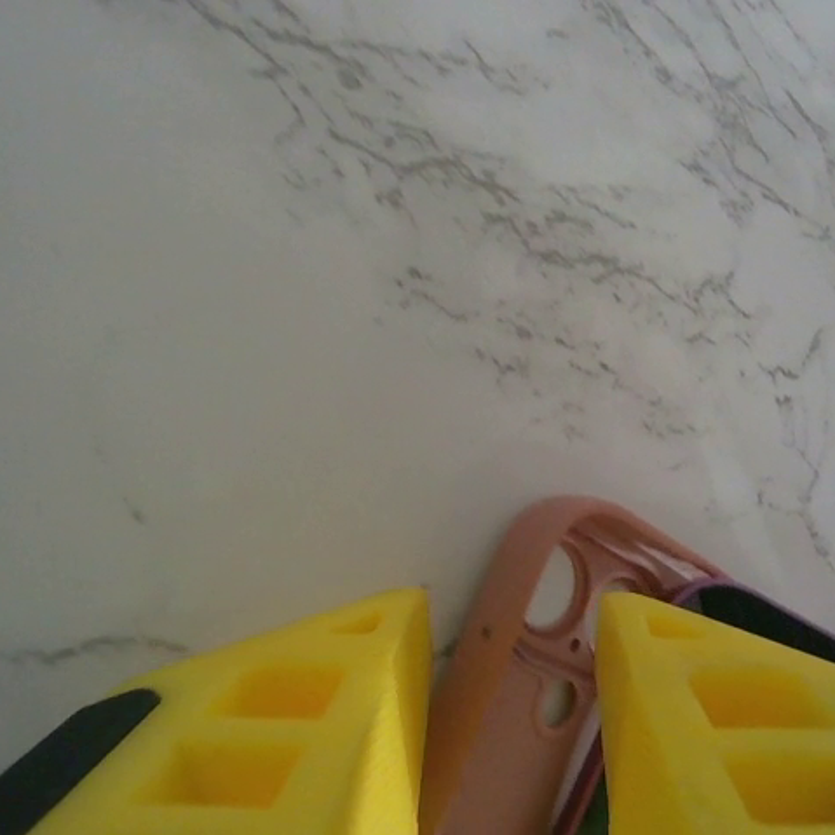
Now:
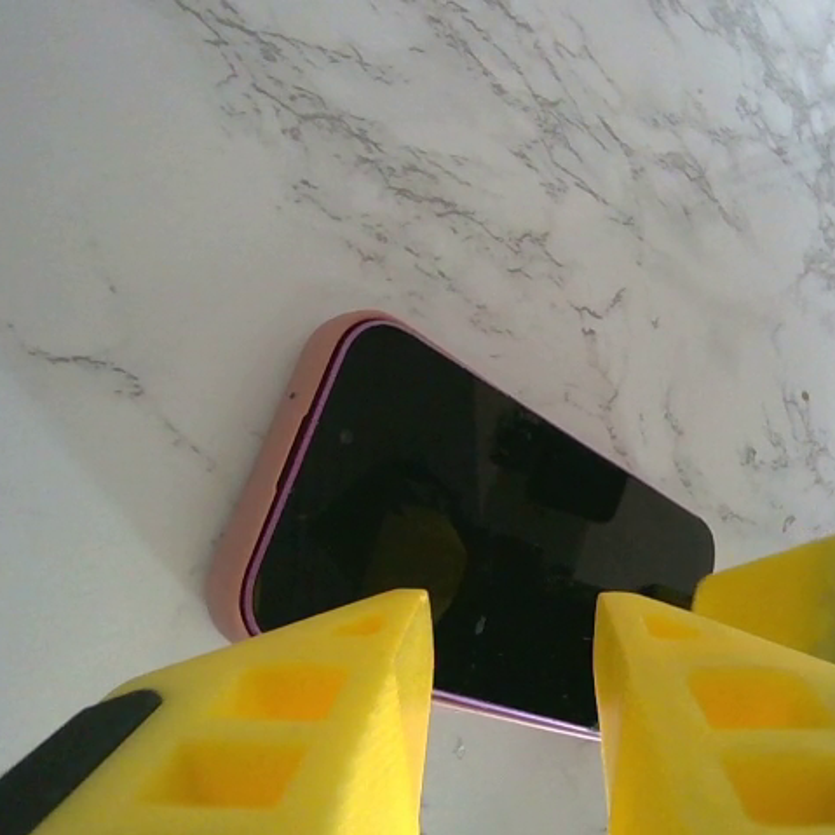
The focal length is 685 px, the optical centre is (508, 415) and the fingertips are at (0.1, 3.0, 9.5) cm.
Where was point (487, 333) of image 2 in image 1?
[664, 438]
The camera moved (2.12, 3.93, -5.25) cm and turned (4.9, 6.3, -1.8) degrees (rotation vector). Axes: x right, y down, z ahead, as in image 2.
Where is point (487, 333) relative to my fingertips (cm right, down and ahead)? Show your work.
Same point in image 1: (664, 438)
Lens distortion: small
Without the rotation = (664, 438) rotated by (-4.9, -6.3, 1.8) degrees = (585, 500)
Disparity in y = 500 - 333 = 167 px
Pixels from centre = 500 - 415 = 85 px
Depth = (focal length * move down - pixels from centre * move ahead) / disparity = (685 * 3.93 - 85 * (-5.25)) / 167 = (2692.05 - (-446.25)) / 167 = 3138.3 / 167 = 18.8 cm
Right of the camera = (x - centre x) * depth / focal length = (487 - 508) * 18.8 / 685 = -0.6 cm
Down from the camera = (y - centre y) * depth / focal length = (333 - 415) * 18.8 / 685 = -2.3 cm
From the fingertips = (right, down, depth) - fingertips = (-0.6, -2.3, 18.8) - (0.1, 3.0, 9.5) = (-0.7, -5.3, 9.3) cm
Between the fingers? no
